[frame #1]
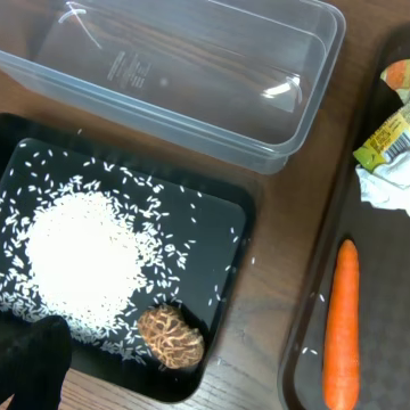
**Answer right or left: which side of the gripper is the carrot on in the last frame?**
right

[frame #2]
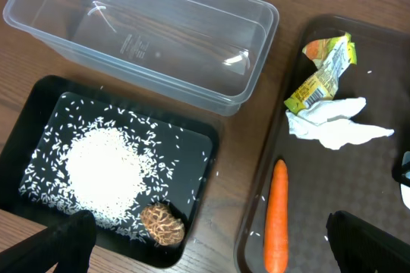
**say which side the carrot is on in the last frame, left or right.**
right

